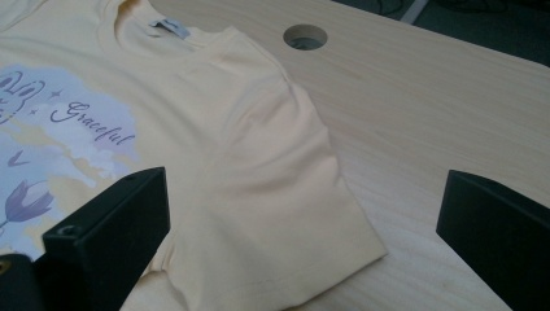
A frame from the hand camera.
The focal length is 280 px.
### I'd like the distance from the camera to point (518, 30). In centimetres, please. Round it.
145 cm

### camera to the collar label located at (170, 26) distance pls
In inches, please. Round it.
12 in

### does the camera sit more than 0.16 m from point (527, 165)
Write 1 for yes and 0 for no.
1

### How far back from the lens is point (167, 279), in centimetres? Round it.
18 cm

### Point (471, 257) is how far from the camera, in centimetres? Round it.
8 cm

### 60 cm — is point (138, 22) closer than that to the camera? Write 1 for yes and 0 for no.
1

